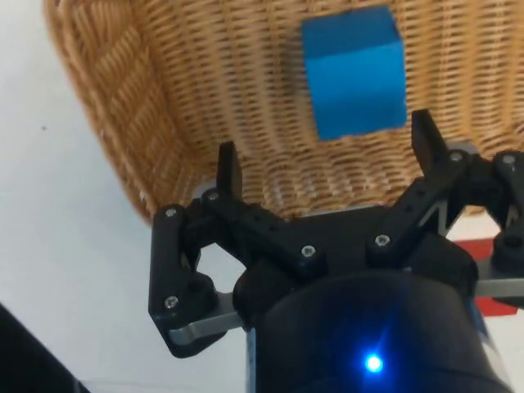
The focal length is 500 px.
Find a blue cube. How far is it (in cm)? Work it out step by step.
Location: (354, 48)
Opposite edges: (307, 81), (403, 63)
Apparent size = √((403 − 307)² + (81 − 63)²) = 98 px
True size ≈ 4.9 cm
Distance from the camera = focal length × true size ÷ apparent size = 500 × 4.9 ÷ 98 = 25.0 cm
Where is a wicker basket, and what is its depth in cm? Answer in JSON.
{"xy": [175, 78], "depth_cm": 32.3}
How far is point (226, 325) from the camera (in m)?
0.148
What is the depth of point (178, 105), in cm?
33.6
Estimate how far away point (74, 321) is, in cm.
54.4
